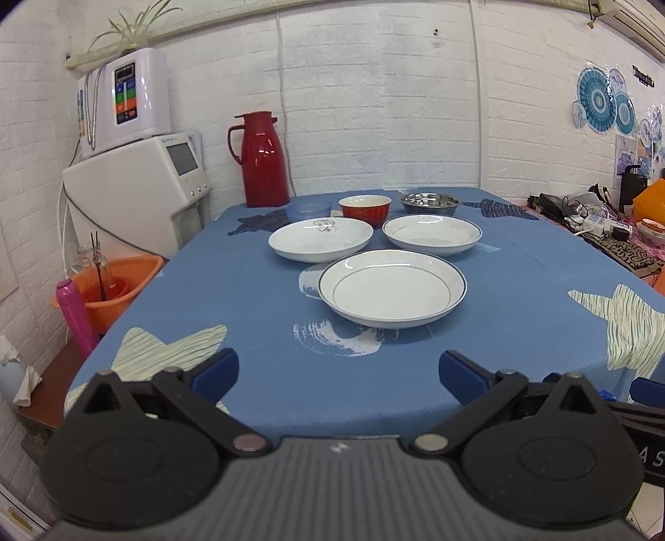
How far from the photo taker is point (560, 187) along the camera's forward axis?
3.446ft

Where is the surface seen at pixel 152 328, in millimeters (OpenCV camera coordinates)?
(-252, 69, 351)

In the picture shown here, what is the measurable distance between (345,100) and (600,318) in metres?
0.91

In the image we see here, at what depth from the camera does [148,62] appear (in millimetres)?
585

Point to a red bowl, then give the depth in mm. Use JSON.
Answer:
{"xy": [365, 209], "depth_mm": 591}

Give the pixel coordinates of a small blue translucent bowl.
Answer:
(308,211)

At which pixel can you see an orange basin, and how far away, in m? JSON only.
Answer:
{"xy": [112, 287], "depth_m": 0.698}

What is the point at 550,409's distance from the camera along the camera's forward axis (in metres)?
0.06

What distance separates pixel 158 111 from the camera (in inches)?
27.18

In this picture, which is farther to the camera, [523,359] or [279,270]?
[279,270]

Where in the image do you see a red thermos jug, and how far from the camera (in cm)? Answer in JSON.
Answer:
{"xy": [262, 160], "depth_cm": 84.4}

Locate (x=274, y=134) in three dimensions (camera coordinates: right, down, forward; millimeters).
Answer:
(-206, -428, 853)

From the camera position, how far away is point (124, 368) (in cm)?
27.8

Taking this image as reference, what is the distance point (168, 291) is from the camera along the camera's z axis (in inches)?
17.38

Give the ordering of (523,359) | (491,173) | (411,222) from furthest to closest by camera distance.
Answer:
1. (491,173)
2. (411,222)
3. (523,359)

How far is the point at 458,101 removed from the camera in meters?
0.90

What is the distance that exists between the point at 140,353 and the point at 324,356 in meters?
0.22

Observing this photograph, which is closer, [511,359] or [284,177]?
[511,359]

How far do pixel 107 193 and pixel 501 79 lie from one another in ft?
4.49

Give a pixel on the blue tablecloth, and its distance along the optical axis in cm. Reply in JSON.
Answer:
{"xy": [249, 291], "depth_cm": 42.8}

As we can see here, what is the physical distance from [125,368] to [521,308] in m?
0.48

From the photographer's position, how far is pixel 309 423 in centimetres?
22.7

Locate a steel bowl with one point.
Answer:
(430, 203)
